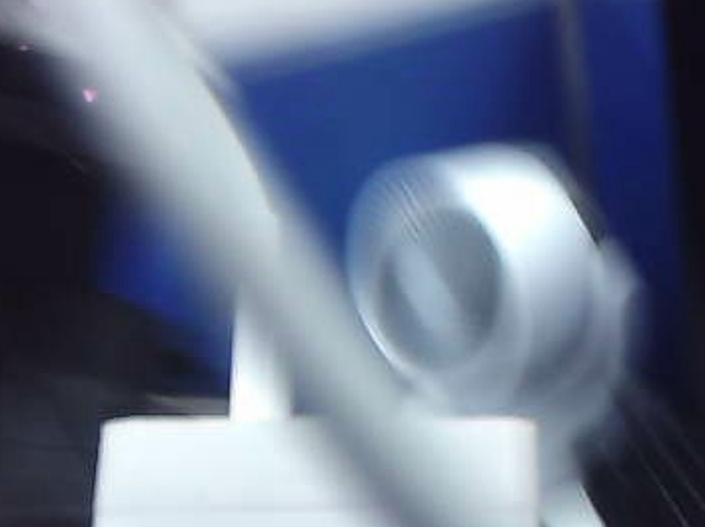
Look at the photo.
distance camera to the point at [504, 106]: 35 inches
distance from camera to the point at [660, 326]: 33 inches
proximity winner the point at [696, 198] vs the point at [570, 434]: the point at [696, 198]
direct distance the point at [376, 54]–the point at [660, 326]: 14 inches
